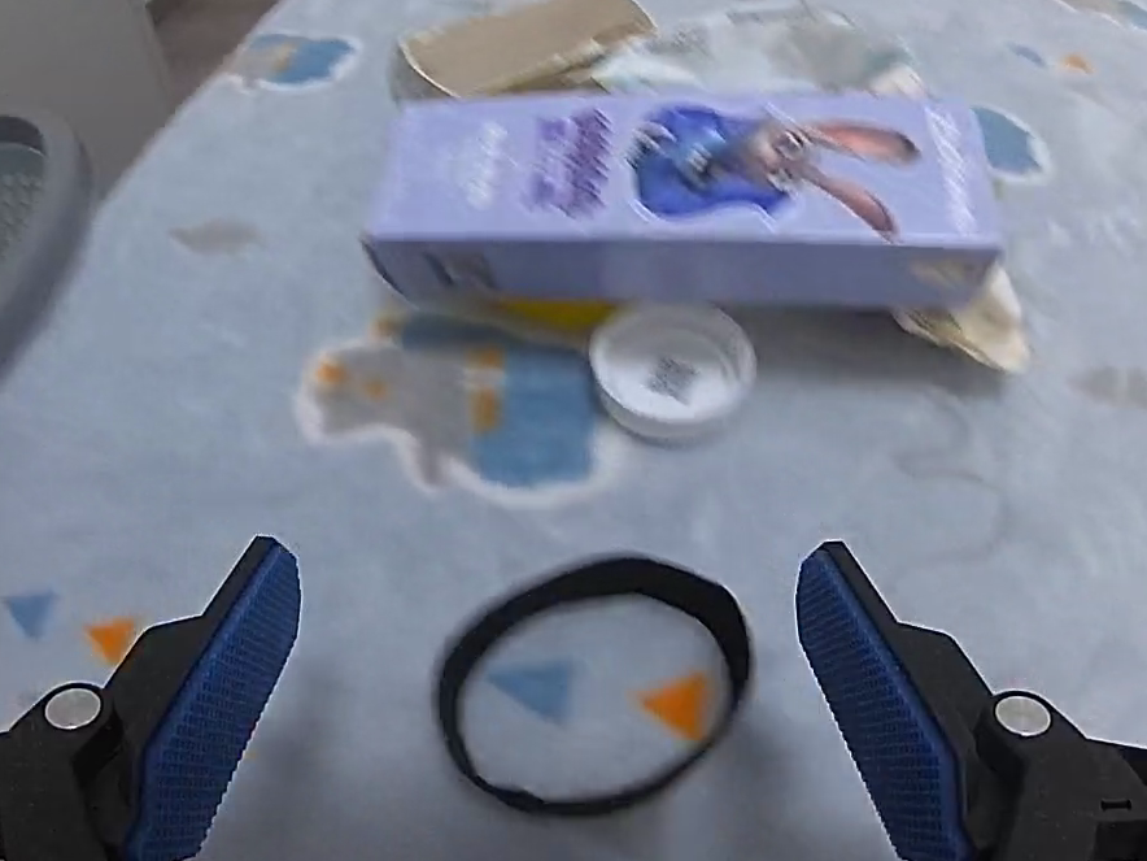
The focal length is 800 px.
Q1. The purple carton: how wide? Use centimeters.
A1. 5.0cm

Q2. Measure the purple carton at (x=862, y=201) to the white lid at (x=675, y=372), straight line. Use centimeters.
A2. 6.6cm

Q3. Which is nearer in depth, the white lid or the purple carton?
A3. The purple carton

